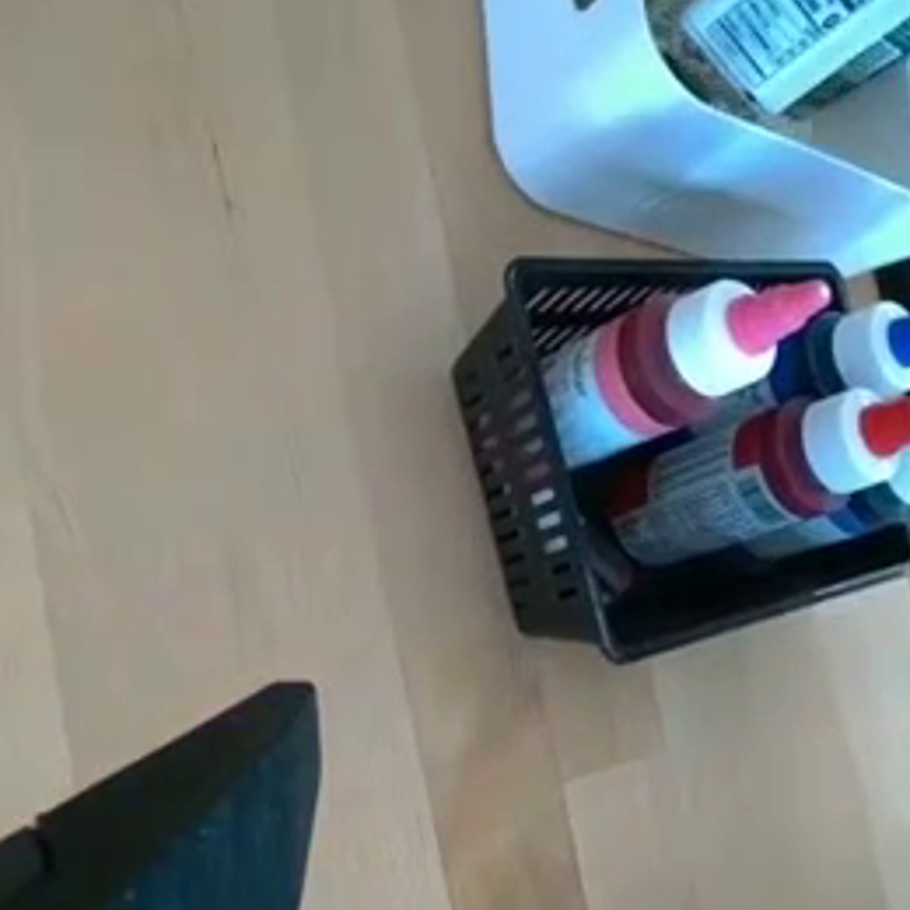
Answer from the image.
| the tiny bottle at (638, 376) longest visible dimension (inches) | 3.1 |
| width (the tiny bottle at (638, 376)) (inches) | 1.2 |
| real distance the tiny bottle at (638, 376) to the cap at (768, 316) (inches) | 1.5 |
